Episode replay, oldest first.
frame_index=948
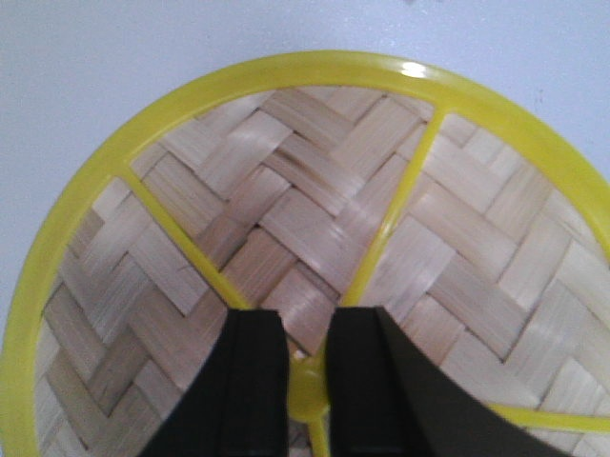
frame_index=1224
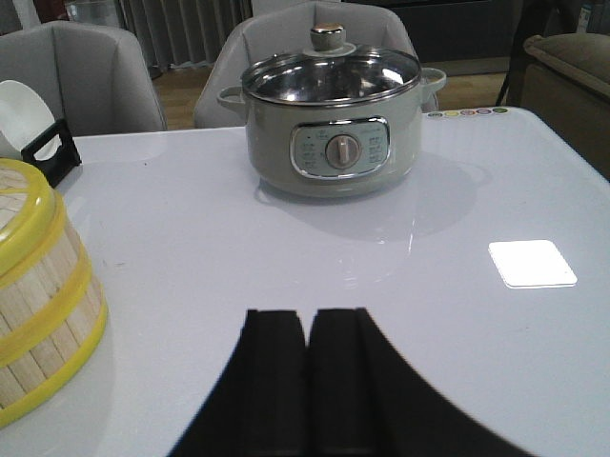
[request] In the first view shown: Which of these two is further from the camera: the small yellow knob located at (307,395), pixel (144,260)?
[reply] Probably pixel (144,260).
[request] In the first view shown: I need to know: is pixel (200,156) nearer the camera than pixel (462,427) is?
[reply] no
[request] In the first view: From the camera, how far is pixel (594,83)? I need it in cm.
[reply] It's 31.1 cm away.
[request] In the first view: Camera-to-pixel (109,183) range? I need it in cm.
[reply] The camera is 15.9 cm from pixel (109,183).
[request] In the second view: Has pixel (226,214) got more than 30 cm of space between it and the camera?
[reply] yes
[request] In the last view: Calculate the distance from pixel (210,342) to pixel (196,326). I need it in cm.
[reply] About 2.7 cm.
